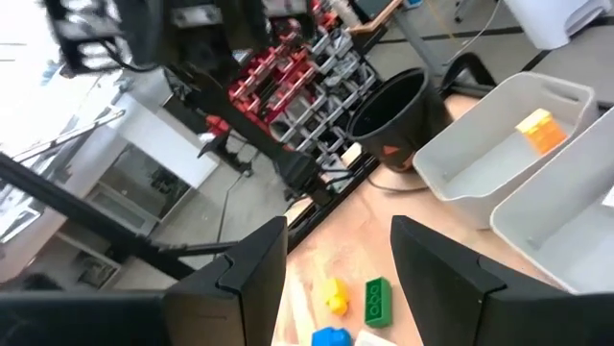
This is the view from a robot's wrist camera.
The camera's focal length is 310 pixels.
From the camera's view, which side of the yellow block at [540, 129] should you push, right or left, to slide it away from the green block at [378, 292]?

Left

If the arm was aimed at the yellow block at [540, 129] but stopped at the green block at [378, 292], on which side of its target did it miss, right or left?

Left

